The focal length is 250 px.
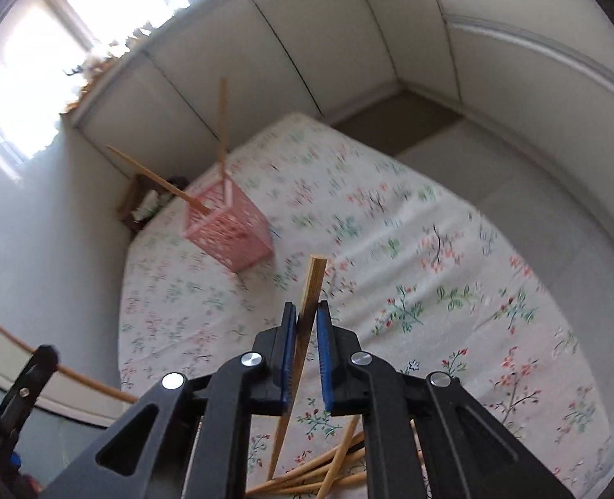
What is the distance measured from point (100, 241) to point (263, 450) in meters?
0.741

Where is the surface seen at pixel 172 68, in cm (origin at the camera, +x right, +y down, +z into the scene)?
(-46.5, -62.6, 61.8)

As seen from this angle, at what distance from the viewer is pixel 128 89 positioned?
1.962ft

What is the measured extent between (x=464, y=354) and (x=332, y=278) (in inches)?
6.20

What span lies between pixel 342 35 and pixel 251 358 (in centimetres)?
107.0

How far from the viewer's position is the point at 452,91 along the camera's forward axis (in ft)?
2.114

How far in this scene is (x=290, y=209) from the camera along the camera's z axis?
0.365 metres

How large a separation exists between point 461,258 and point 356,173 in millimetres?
191

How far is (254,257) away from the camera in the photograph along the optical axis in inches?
13.09

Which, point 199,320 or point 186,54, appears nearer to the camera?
point 199,320

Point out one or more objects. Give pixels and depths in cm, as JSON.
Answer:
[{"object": "square bamboo chopstick", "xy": [311, 301], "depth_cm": 12.0}]

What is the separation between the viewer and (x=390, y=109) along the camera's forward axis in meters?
0.925

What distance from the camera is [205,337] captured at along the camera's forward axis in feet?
1.017

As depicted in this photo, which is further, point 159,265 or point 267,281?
point 159,265

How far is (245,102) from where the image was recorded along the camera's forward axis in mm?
814

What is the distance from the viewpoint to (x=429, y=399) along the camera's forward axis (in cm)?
6.2

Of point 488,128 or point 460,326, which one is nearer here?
point 460,326

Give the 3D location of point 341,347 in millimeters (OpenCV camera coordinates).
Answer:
(13, 37, 91)
